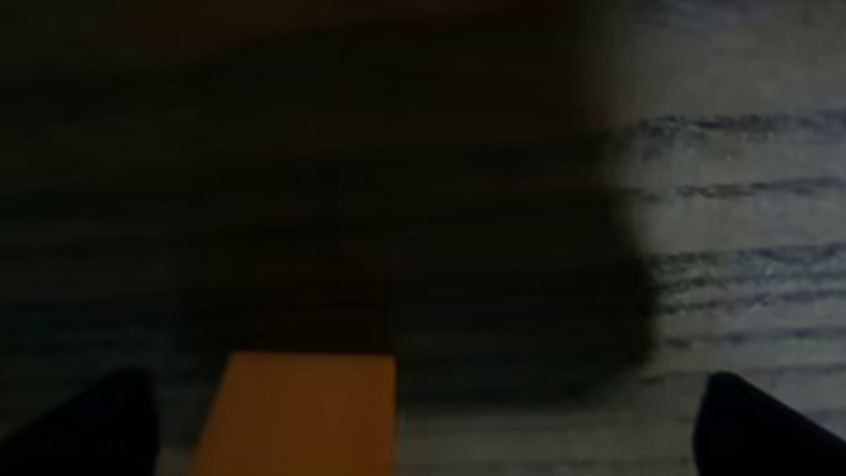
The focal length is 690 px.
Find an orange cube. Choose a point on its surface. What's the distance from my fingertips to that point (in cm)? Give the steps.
Where the fingertips would meet: at (418, 413), depth ≈ 9.6 cm
Orange cube: at (294, 445), depth ≈ 9.0 cm
Ahead = object depth − fingertip depth = 9.0 − 9.6 = -0.6 cm
Right of the fingertips ≈ -1.6 cm
Down from the fingertips ≈ 0.2 cm
Distance = √(ahead² + right² + down²) = √((-0.6)² + (-1.6)² + 0.2²) = 1.7 cm
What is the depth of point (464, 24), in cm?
9.2
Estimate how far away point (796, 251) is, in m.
0.103
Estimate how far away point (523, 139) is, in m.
0.097
